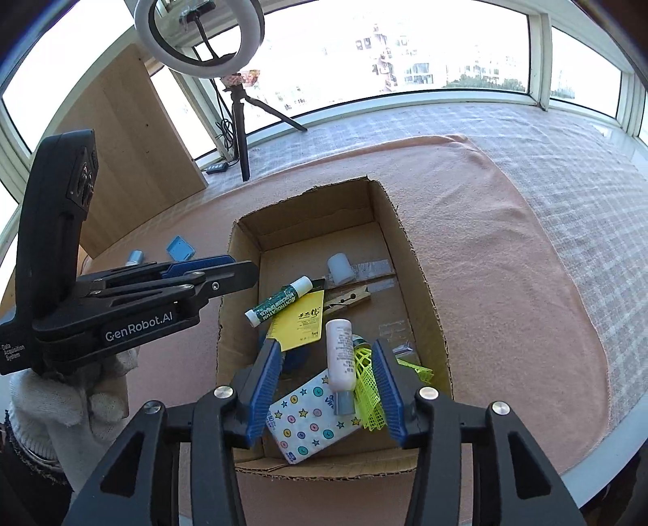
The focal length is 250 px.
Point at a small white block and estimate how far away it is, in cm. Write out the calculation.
Position in the image: (340, 269)
Edges: (334, 254), (345, 283)
Size in the image = √((345 − 334)² + (283 − 254)²) = 31 px
Actual size ≈ 3.2 cm
Distance = focal length × actual size / size in the image = 250 × 3.2 / 31 = 25.8 cm
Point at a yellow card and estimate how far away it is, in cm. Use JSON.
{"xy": [302, 324], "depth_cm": 21.4}
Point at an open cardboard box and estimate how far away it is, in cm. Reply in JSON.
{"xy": [308, 194], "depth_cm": 25.8}
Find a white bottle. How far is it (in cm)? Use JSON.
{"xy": [340, 360], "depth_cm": 17.1}
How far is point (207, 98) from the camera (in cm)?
38.8
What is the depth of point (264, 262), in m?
0.302
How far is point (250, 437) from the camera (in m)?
0.064
